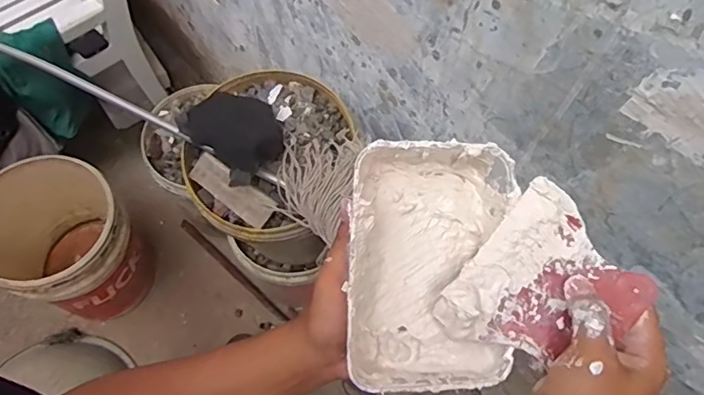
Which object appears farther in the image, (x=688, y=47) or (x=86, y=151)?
(x=86, y=151)

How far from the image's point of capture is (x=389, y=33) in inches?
32.32

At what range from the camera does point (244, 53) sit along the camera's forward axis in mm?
1399

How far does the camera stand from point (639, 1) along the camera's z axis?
49.0cm

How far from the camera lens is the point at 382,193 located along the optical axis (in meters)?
0.390

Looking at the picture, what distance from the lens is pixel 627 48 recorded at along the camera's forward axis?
0.528 metres

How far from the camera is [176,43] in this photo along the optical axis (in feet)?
6.428

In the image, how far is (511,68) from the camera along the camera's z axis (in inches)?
26.22

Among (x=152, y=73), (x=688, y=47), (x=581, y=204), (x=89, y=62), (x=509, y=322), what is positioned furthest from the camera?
(x=152, y=73)

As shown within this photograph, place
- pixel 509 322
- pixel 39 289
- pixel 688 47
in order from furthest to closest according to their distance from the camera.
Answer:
1. pixel 39 289
2. pixel 688 47
3. pixel 509 322

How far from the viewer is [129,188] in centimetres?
172.3

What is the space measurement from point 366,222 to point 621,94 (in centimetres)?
37.1

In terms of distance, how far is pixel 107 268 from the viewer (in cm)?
121.5

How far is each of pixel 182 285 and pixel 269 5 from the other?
889 mm

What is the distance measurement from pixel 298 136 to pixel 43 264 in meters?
1.024

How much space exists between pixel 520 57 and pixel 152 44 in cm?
162.8

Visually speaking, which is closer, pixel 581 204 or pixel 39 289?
pixel 581 204

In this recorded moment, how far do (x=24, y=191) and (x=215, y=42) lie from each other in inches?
26.57

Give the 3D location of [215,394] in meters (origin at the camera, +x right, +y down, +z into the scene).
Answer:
(-0.102, 0.147, 0.385)

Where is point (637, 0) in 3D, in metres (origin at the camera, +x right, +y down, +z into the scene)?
(0.263, -0.182, 0.491)

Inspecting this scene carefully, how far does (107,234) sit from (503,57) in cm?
91.9

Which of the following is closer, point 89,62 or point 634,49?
point 634,49

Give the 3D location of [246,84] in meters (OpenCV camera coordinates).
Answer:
(-0.199, -0.214, 0.983)
